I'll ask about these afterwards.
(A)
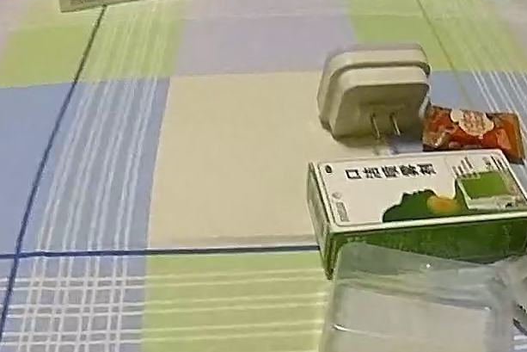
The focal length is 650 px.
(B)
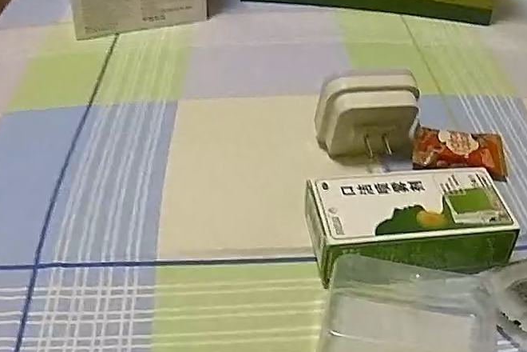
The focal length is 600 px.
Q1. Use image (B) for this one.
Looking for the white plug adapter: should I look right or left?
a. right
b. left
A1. a

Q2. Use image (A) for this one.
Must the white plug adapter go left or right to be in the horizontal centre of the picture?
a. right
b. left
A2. b

